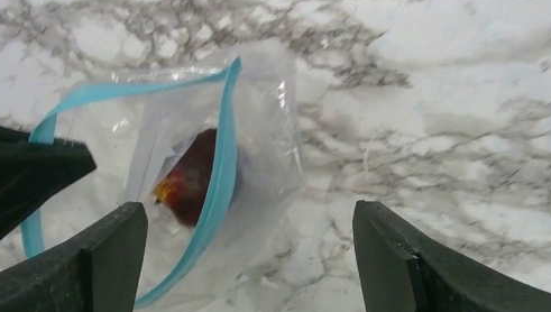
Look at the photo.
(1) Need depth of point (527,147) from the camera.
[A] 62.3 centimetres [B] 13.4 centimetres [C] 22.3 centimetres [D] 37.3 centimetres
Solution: [D] 37.3 centimetres
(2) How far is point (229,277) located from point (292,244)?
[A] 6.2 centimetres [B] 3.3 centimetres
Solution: [A] 6.2 centimetres
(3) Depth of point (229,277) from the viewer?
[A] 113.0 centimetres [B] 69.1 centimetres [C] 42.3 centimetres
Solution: [C] 42.3 centimetres
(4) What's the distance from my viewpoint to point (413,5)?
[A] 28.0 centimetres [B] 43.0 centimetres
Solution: [B] 43.0 centimetres
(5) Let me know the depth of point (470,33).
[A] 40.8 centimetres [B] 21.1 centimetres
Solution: [A] 40.8 centimetres
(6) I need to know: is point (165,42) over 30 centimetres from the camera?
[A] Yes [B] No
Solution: [A] Yes
